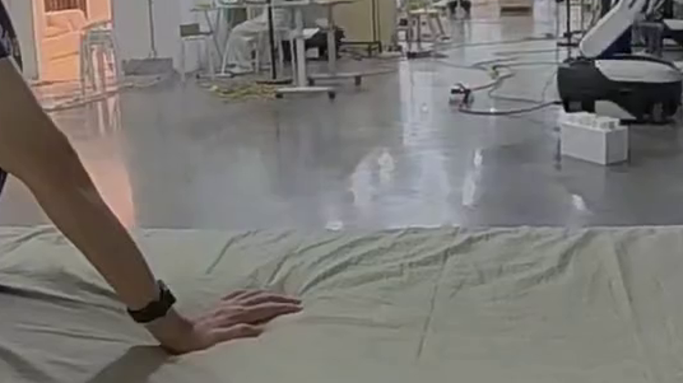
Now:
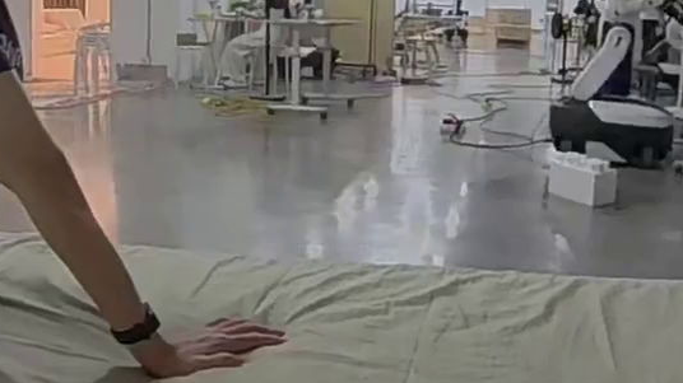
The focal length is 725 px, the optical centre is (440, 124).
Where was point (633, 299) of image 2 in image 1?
[648, 245]
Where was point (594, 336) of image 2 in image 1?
[610, 283]
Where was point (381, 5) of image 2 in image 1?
out of view
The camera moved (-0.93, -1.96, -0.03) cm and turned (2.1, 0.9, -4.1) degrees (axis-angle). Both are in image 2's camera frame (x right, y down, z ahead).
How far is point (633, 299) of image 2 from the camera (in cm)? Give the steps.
Match in image 1: (648, 245)
Lens distortion: too large to triangulate
Depth ~ 92.2 cm
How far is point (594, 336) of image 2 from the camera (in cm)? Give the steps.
Match in image 1: (610, 283)
Lens distortion: too large to triangulate
Depth ~ 81.6 cm
